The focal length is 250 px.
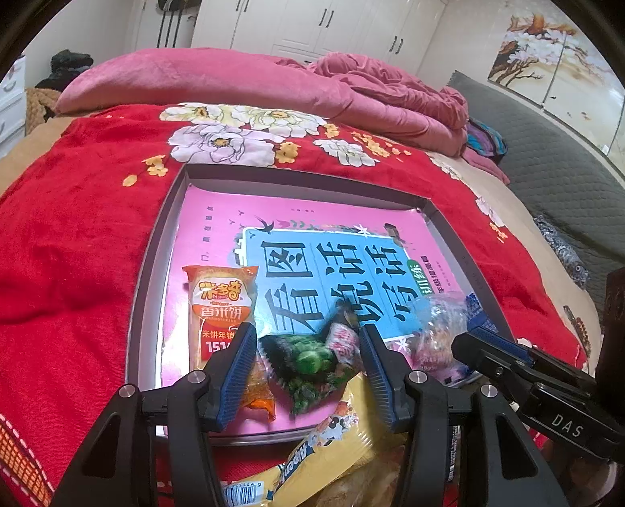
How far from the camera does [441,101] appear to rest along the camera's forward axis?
721mm

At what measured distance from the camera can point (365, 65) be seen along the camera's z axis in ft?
2.404

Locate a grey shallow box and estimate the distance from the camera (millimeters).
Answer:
(154, 271), 141 millimeters

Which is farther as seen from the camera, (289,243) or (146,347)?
(289,243)

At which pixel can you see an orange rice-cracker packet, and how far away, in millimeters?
(218, 307), 129 millimeters

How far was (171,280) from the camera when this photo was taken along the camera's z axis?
0.155m

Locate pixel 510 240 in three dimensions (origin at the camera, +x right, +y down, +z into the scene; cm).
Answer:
(39.1, -3.2, 37.5)

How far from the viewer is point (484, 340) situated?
12.0 cm

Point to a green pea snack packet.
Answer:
[310,359]

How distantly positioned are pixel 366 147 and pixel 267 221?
0.296 meters

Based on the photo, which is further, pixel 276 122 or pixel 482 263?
pixel 276 122

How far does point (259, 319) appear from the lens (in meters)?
0.158

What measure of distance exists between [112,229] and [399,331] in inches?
10.02

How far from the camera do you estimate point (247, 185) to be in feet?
0.796

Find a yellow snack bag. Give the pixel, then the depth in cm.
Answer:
(335,443), 7.3 cm

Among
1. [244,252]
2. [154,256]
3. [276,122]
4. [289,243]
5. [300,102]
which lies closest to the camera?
[154,256]

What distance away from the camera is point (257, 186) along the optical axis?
246 mm

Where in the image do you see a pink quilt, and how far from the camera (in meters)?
[275, 86], 0.467 meters

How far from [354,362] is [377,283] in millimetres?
107

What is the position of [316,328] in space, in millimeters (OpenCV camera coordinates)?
(3, 52, 166)

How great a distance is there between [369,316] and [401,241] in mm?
118

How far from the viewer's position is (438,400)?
6.1 centimetres
